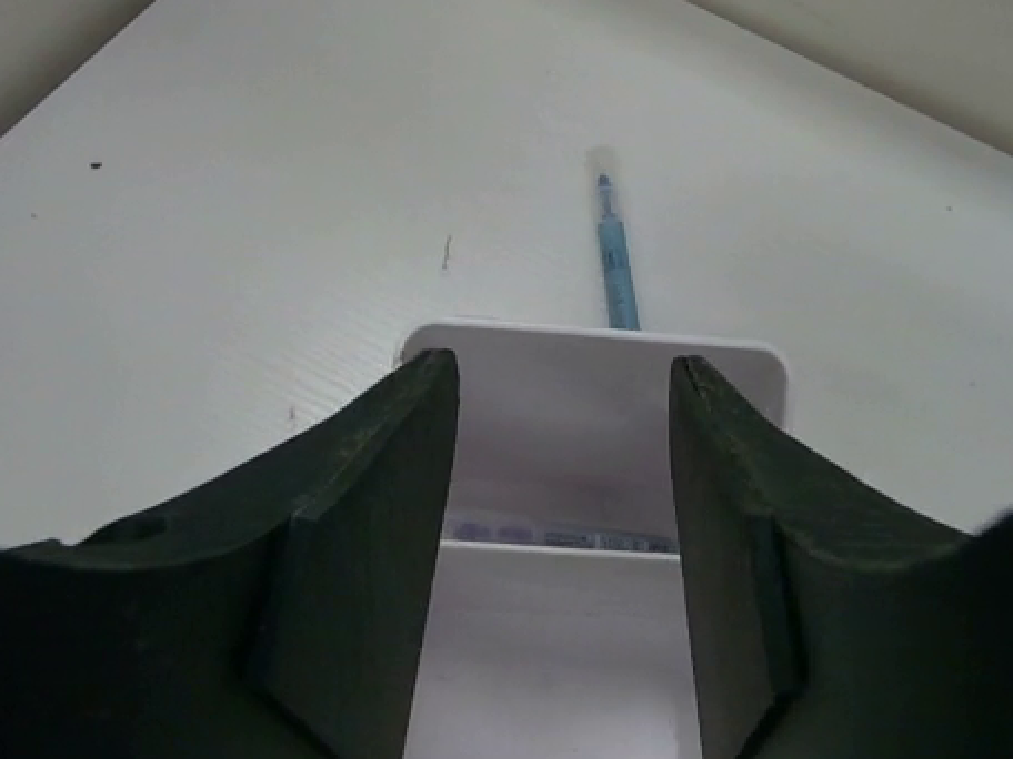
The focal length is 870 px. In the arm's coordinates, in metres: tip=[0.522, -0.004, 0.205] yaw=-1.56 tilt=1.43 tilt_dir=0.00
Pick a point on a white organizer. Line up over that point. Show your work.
White organizer: pixel (558, 677)
Where the gripper would land: (505, 585)
Gap right in the image ≈ 0.020 m
Gap up in the image ≈ -0.030 m
Image right, in the arm's axes = (cos(yaw), sin(yaw)) = (cos(-1.56), sin(-1.56)) = (0.011, -1.000)
Image up, in the arm's axes = (-sin(yaw), cos(yaw)) = (1.000, 0.011)
Move = gap right × image right + gap up × image up = 0.020 × (0.011, -1.000) + (-0.030) × (1.000, 0.011) = (-0.030, -0.020) m
Target = tip + move = (0.522, -0.004) + (-0.030, -0.020) = (0.492, -0.024) m
Distance to move = √((-0.030)² + (-0.020)²) = 0.036 m
Lined up before moving (within 0.02 m)? 0.036 ≥ 0.02, so no
